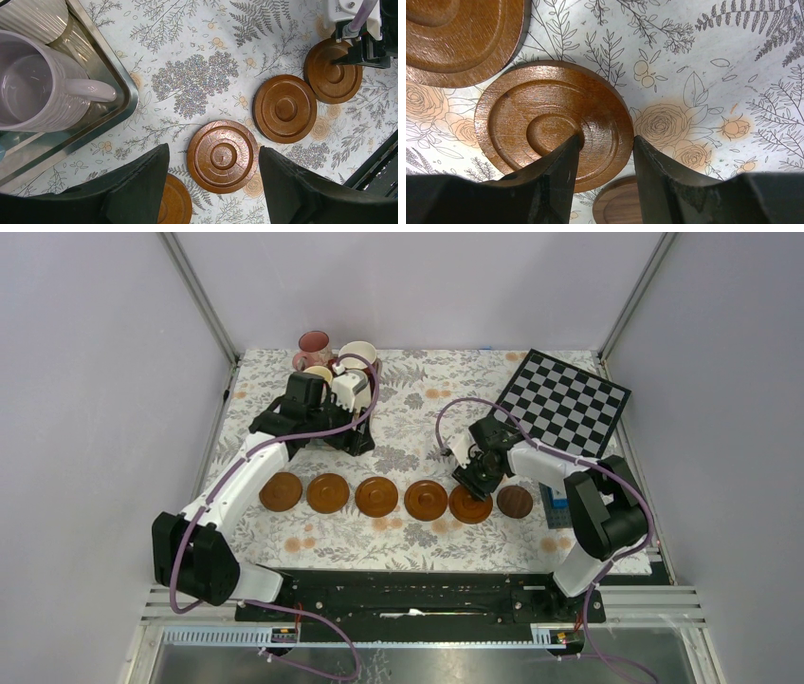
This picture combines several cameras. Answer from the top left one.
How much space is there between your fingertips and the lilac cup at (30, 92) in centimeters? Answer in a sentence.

The Euclidean distance from the gripper fingertips to the lilac cup at (30, 92) is 26.9 cm.

